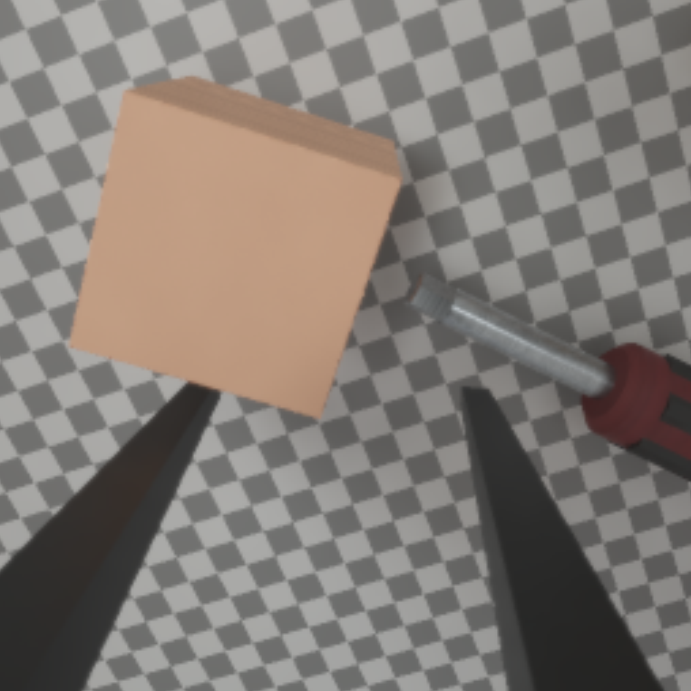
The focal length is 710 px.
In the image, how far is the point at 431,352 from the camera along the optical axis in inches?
7.80

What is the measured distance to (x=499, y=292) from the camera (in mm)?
190

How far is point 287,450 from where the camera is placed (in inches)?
8.36

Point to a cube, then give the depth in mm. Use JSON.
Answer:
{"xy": [232, 240], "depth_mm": 133}

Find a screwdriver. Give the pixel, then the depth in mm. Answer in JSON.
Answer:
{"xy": [632, 395], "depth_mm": 174}

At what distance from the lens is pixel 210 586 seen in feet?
0.764

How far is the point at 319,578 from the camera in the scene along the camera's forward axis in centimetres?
23.0

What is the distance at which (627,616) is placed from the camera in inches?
9.18
